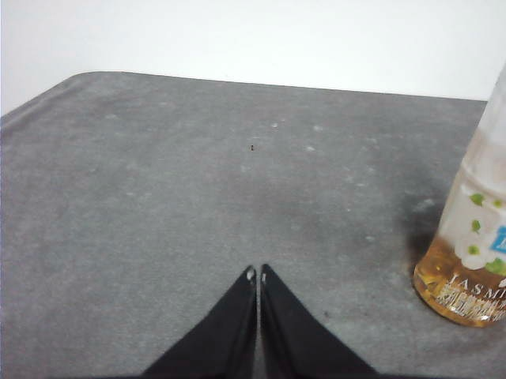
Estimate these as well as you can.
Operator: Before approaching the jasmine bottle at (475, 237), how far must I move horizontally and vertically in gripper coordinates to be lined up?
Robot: 123 millimetres to the right and 27 millimetres down.
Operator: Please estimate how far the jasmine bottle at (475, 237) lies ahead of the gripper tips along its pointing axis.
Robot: 79 millimetres.
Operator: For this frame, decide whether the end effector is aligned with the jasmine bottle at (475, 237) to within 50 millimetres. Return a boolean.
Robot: False
